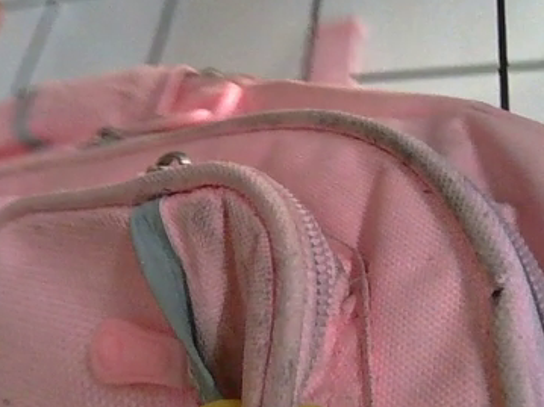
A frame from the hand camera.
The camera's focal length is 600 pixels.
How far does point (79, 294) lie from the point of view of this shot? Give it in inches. 5.5 inches
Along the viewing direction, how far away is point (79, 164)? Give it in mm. 213 millimeters
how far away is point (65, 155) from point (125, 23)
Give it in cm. 20.4 centimeters
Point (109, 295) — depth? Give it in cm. 13.5 centimeters
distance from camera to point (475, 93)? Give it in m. 0.296 meters
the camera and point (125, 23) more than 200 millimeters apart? Yes
